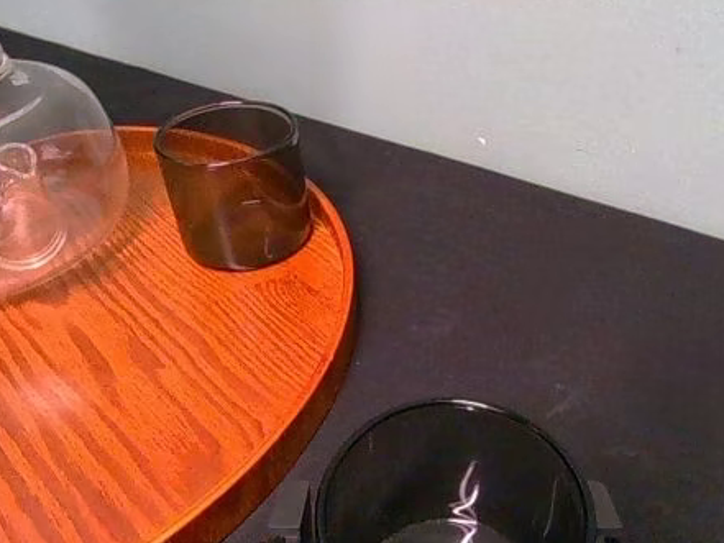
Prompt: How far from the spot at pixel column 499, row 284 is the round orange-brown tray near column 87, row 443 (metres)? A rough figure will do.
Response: About 0.19 m

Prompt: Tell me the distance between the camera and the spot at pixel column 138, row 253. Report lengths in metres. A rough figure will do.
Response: About 0.35 m

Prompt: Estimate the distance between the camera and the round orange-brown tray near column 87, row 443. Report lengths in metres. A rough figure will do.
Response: About 0.25 m

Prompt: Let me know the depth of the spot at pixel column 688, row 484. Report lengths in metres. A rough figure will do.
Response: About 0.21 m

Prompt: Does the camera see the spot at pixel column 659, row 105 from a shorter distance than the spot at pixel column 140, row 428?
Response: No

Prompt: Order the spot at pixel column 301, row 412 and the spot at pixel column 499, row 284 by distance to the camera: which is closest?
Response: The spot at pixel column 301, row 412

